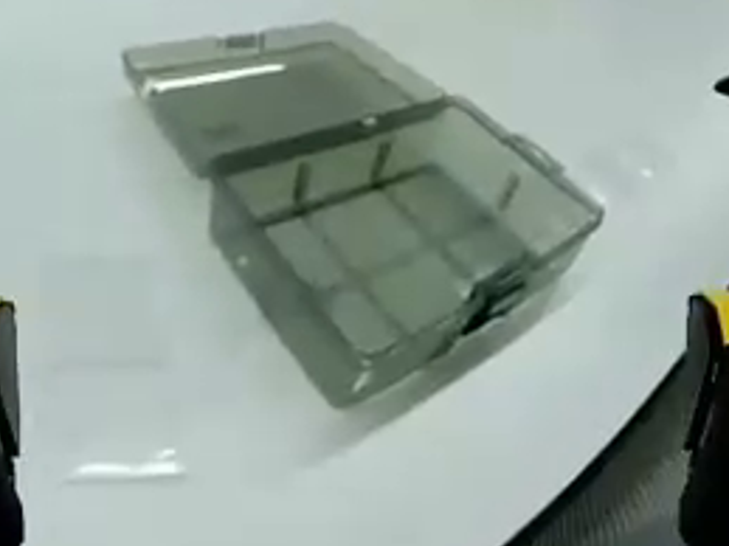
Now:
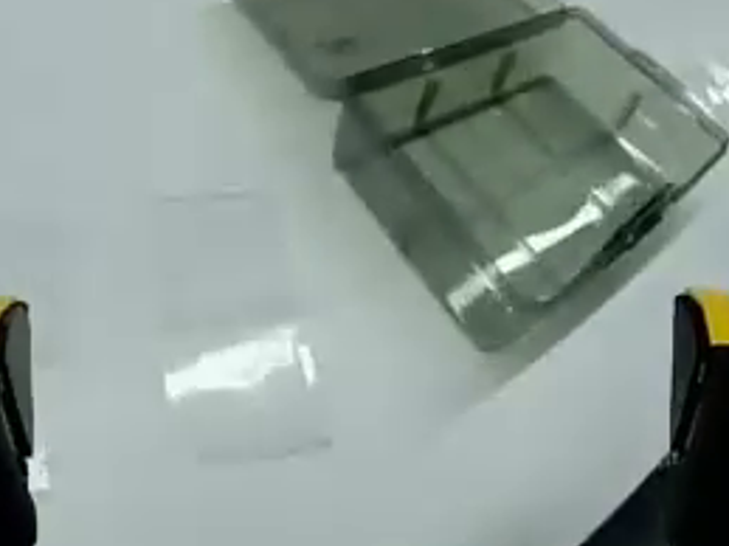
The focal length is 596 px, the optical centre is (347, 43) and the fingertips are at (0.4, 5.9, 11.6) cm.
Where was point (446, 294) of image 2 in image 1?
[304, 355]
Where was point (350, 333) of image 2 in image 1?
[213, 387]
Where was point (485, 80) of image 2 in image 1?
[364, 165]
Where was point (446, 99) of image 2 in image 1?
[322, 183]
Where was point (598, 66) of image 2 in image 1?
[478, 151]
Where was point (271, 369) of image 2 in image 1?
[139, 416]
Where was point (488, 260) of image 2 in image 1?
[345, 326]
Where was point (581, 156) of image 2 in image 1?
[458, 235]
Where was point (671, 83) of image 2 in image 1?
[550, 165]
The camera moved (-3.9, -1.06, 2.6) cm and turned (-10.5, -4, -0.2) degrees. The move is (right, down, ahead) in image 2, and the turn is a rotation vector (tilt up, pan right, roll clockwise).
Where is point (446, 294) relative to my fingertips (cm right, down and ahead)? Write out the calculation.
In image 1: (304, 355)
Lens distortion: too large to triangulate
Depth ~ 20.5 cm
Right of the camera ~ 3.7 cm
Down from the camera ~ 9.3 cm
From the fingertips = (right, down, depth) - fingertips = (3.7, 9.3, 20.5) - (0.4, 5.9, 11.6) = (3.3, 3.4, 8.9) cm
Is that point where the fingertips would close? no
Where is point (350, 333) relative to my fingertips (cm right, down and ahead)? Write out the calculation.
In image 1: (213, 387)
Lens distortion: too large to triangulate
Depth ~ 19.6 cm
Right of the camera ~ 0.1 cm
Down from the camera ~ 10.4 cm
From the fingertips = (right, down, depth) - fingertips = (0.1, 10.4, 19.6) - (0.4, 5.9, 11.6) = (-0.3, 4.5, 8.0) cm
Is that point where the fingertips would close? no
